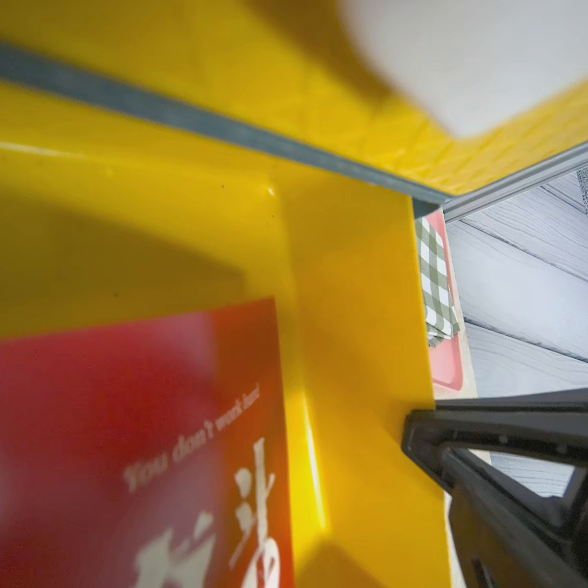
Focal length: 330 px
1. Ignoring the half of the frame that the part of the pink tray at [446, 354] is missing from, which half remains to look at, left or right?
Right.
2. If I push the green-white checked cloth at [433, 266] from its right side, will it move toward the centre or away from the centre of the photo?
Toward the centre.
3. Does the right side of the frame lie nearer to the green-white checked cloth at [433, 266] than the left side does?
Yes.
